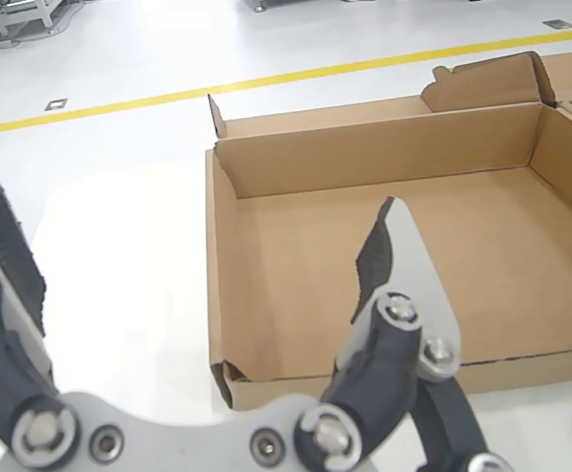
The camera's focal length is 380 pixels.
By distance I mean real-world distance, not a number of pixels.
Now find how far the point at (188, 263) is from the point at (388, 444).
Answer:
0.20 m.
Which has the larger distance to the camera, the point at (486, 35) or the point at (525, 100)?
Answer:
The point at (486, 35).
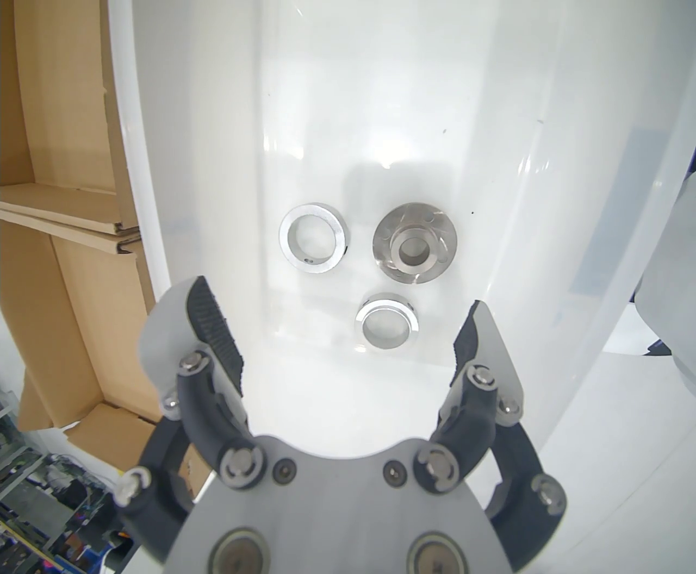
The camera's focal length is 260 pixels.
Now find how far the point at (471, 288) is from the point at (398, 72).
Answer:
0.15 m.
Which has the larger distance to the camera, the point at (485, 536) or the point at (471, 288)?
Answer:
The point at (471, 288).
